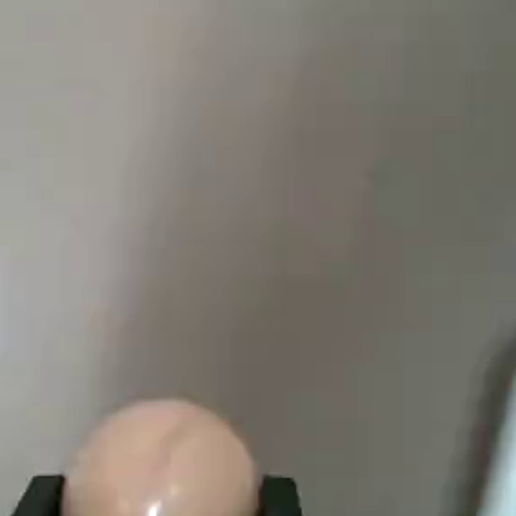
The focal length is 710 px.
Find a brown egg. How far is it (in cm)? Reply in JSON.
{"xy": [160, 484], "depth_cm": 13.1}
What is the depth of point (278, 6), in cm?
32.7
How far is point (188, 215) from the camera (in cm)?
33.5
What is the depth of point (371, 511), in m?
0.36
